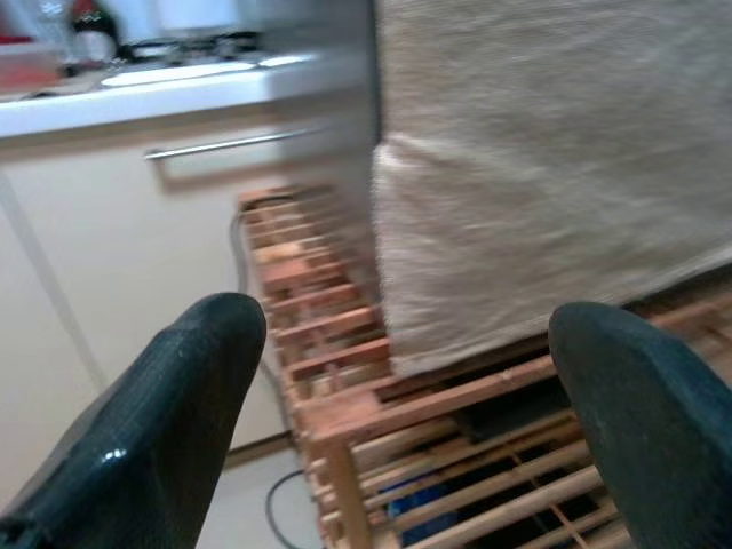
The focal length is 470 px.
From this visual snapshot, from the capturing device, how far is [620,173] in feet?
0.91

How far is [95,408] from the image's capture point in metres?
0.06

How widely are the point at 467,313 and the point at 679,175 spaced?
0.16 metres

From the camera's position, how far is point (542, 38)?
0.23m

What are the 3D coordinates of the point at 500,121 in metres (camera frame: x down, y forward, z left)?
(-0.080, 0.245, -0.069)

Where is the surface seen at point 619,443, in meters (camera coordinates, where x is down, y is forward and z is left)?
(0.029, 0.078, -0.042)

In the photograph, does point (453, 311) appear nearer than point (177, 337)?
No

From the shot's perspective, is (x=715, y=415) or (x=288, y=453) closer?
(x=715, y=415)

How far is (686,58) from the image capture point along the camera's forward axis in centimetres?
25.4

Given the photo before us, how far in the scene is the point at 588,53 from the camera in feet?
0.78

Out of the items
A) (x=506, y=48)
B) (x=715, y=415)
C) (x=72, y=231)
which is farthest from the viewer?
(x=72, y=231)

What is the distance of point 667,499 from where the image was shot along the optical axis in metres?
0.07

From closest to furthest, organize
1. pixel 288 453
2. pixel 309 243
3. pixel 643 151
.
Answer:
pixel 643 151
pixel 309 243
pixel 288 453

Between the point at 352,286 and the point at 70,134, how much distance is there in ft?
1.54

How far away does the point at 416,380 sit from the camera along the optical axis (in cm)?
32.6

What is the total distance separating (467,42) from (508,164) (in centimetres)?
6.8

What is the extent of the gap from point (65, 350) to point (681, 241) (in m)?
0.85

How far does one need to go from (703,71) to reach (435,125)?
159 millimetres

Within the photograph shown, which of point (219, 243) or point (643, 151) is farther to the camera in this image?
point (219, 243)

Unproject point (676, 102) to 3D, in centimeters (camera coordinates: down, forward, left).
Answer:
(-9.8, 26.5, -17.6)

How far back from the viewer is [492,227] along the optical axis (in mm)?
275

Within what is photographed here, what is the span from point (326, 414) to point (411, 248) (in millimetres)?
129

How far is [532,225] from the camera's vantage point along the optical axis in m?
0.28
